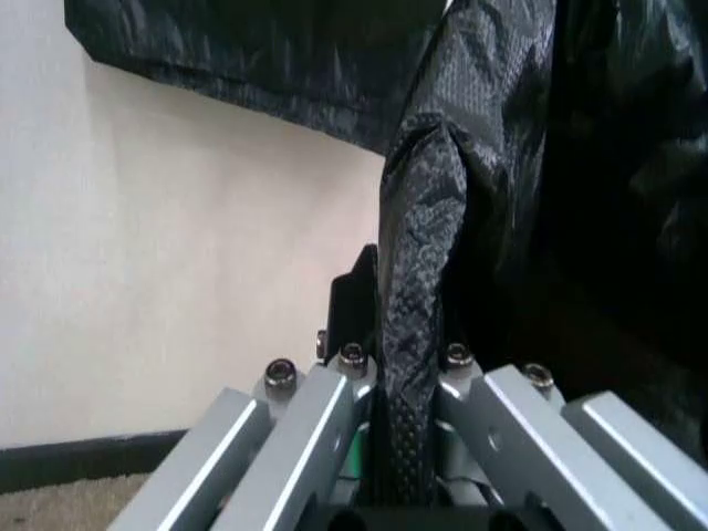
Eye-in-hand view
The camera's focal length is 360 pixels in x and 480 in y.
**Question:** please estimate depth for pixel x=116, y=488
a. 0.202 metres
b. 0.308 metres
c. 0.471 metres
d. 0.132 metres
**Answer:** c

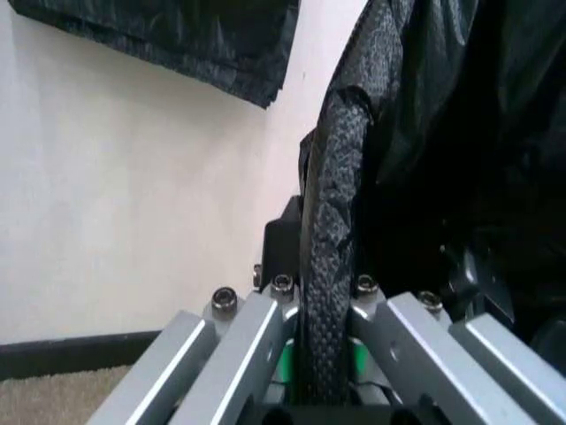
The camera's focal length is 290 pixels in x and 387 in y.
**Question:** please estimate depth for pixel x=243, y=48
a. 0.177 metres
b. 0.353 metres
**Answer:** b

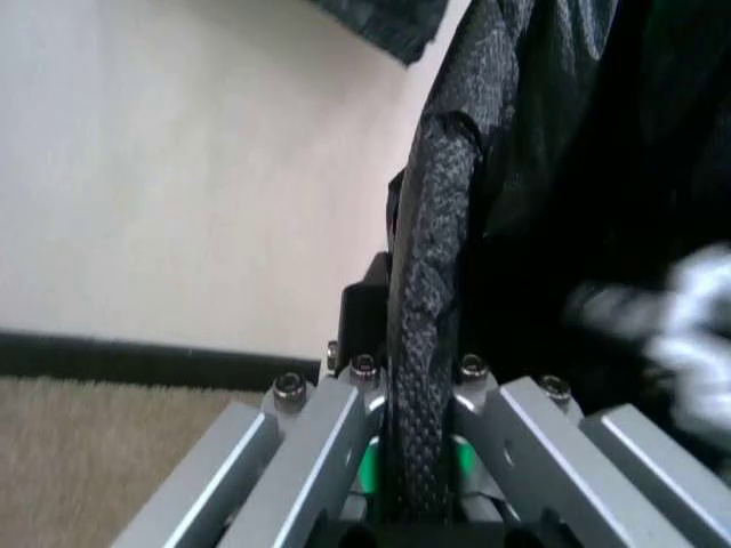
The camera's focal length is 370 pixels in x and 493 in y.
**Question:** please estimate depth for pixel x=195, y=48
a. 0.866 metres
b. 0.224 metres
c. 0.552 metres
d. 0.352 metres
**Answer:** d

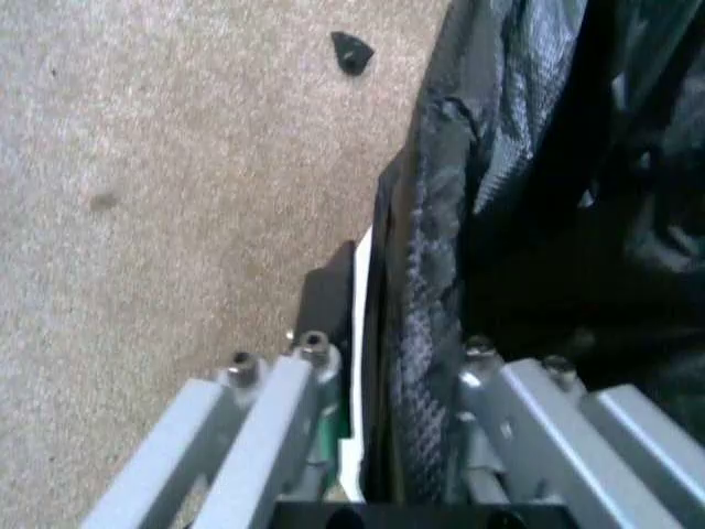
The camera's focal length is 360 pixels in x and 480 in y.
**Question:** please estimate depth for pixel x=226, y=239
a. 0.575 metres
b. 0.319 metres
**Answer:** b

